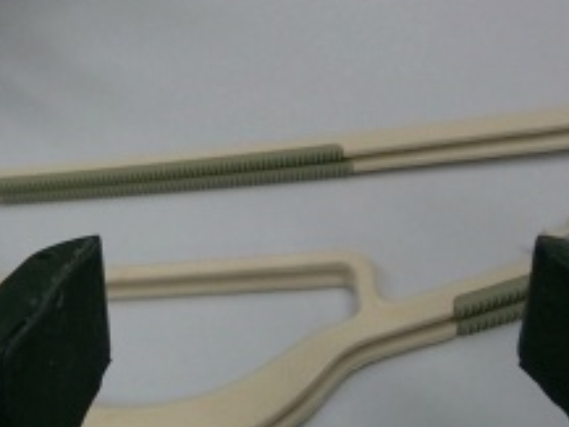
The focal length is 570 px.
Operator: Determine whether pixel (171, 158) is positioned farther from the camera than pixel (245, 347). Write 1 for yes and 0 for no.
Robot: 1
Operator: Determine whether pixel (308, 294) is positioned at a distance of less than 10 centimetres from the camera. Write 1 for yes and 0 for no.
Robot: 0
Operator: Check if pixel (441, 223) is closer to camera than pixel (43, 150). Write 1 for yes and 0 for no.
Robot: 1
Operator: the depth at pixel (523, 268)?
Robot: 18.9 centimetres
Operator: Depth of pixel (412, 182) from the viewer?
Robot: 22.7 centimetres
